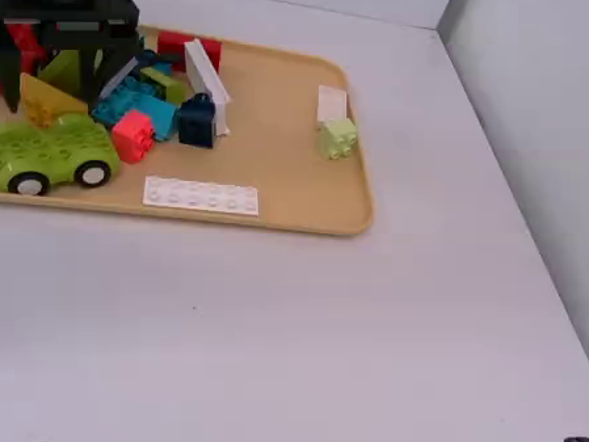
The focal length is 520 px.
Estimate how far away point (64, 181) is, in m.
0.419
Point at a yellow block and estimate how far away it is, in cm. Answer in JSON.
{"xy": [43, 101], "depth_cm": 43.0}
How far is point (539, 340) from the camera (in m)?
0.459
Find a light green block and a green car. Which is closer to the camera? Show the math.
Light green block: pixel (339, 134), depth ~ 50.0 cm
Green car: pixel (29, 158), depth ~ 39.6 cm
Depths: 39.6 < 50.0
Answer: green car
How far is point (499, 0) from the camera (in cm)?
65.2
